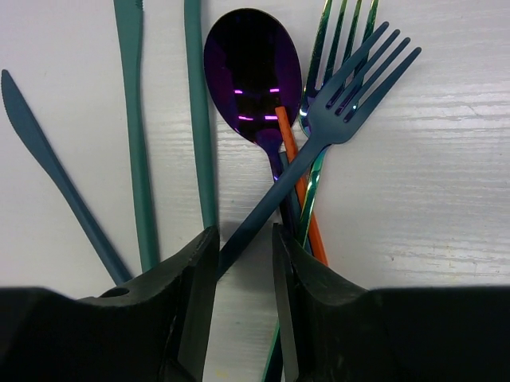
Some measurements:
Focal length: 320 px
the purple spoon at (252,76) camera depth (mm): 129
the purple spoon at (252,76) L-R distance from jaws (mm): right: 4
